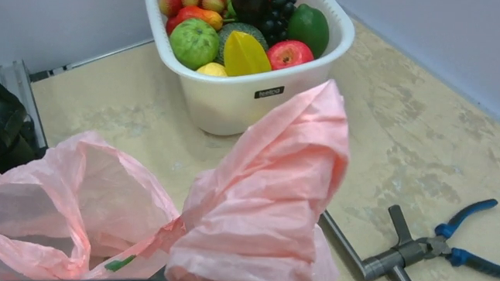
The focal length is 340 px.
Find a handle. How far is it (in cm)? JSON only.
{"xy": [444, 229], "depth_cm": 44.0}
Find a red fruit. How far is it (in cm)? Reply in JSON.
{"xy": [289, 53], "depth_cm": 48.7}
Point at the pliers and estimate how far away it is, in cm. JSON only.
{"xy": [460, 257], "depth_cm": 41.7}
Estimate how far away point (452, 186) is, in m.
0.501
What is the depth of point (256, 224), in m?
0.072
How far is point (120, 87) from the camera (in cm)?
65.8
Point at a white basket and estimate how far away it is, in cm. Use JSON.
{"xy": [226, 106], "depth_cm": 49.4}
